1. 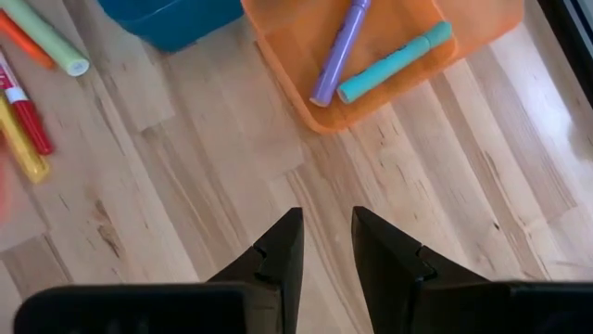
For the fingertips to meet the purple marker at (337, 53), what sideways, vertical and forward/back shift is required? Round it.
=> Right: 1 inch, up: 2 inches, forward: 7 inches.
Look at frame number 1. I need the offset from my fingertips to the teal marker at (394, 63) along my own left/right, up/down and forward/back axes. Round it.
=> Right: 3 inches, up: 2 inches, forward: 7 inches.
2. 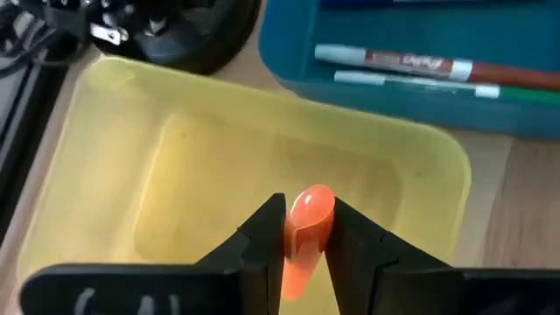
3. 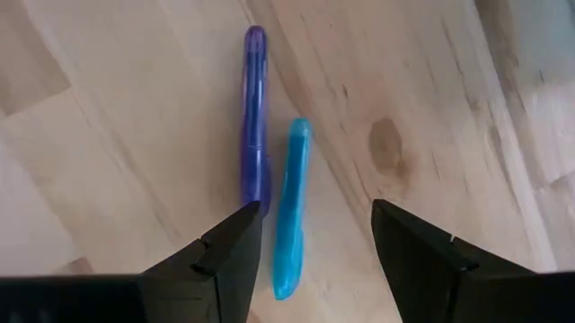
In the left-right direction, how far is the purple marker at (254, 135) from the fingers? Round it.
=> Left: 1 inch.
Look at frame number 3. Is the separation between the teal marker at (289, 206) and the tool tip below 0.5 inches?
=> No.
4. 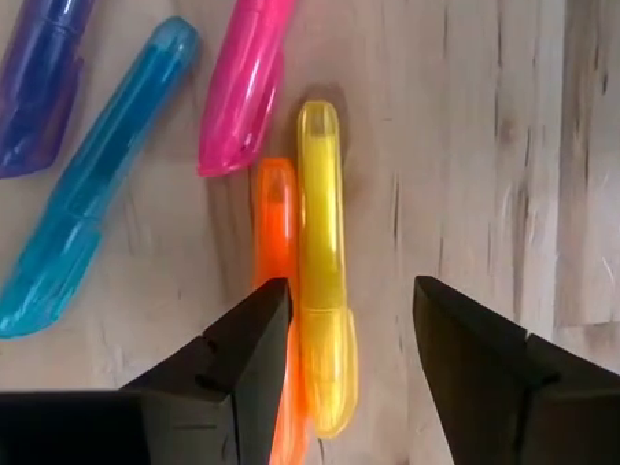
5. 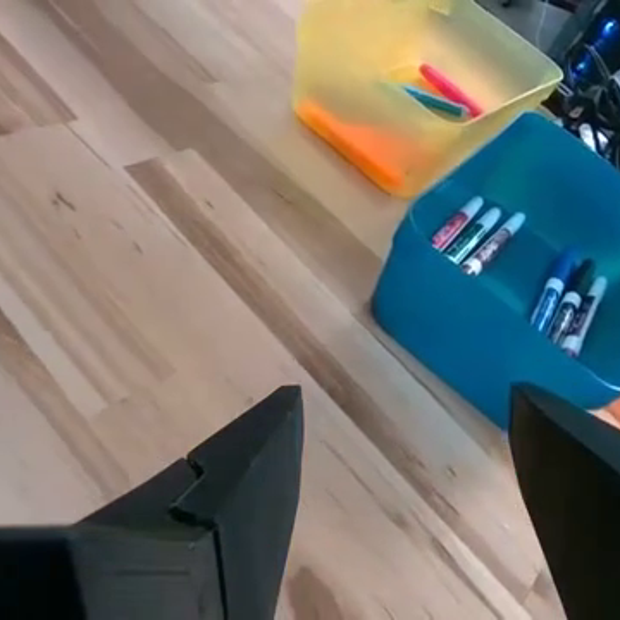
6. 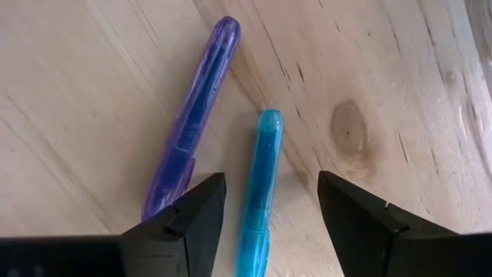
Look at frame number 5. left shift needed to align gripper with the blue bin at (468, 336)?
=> No.
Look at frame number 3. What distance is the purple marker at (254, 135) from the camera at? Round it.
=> ~5 inches.
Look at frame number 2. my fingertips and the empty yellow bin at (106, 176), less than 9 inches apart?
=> Yes.
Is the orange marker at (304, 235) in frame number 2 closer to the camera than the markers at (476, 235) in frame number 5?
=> Yes.
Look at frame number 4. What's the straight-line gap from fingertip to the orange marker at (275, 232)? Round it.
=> ~1 inch.
